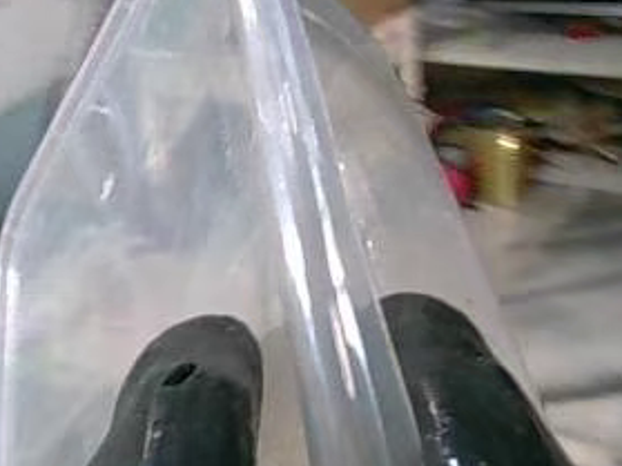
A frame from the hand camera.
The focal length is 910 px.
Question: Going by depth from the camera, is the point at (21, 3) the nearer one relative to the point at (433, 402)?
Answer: No

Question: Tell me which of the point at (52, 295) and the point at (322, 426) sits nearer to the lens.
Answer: The point at (322, 426)

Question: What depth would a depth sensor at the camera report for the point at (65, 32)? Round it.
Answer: About 107 centimeters

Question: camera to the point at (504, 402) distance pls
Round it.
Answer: About 7 centimeters

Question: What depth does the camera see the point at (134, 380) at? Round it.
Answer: About 8 centimeters

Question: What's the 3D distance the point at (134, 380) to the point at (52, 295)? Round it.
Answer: About 10 centimeters

